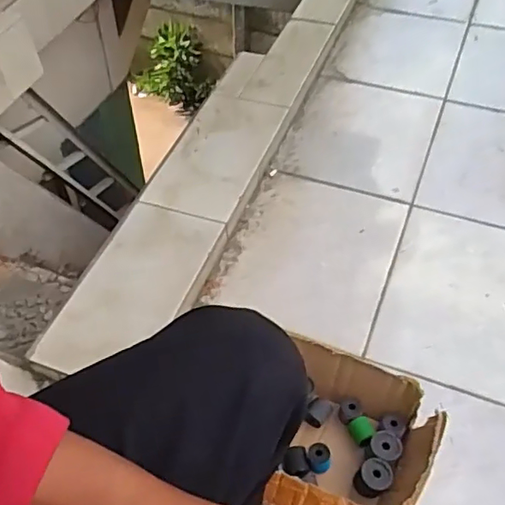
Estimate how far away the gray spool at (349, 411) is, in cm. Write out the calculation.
Edges: (339, 417), (359, 403)
Physical size ≈ 3.9 cm
Size in the image = sqrt((359 - 339)^2 + (417 - 403)^2) = 24 px
Focal length ≈ 560 px
Distance = focal length * physical size / size in the image = 560 * 3.9 / 24 = 91.0 cm
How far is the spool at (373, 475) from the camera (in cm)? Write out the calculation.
Edges: (373, 457), (373, 498)
Physical size ≈ 6.0 cm
Size in the image = 498 - 457 = 41 px
Distance = focal length * physical size / size in the image = 560 * 6.0 / 41 = 82.0 cm
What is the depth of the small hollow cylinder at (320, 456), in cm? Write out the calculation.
Edges: (318, 442), (318, 474)
Physical size ≈ 4.8 cm
Size in the image = 474 - 442 = 32 px
Distance = focal length * physical size / size in the image = 560 * 4.8 / 32 = 84.0 cm
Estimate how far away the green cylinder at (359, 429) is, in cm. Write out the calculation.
Edges: (353, 418), (368, 442)
Physical size ≈ 4.4 cm
Size in the image = sqrt((368 - 353)^2 + (442 - 418)^2) = 28 px
Distance = focal length * physical size / size in the image = 560 * 4.4 / 28 = 88.0 cm
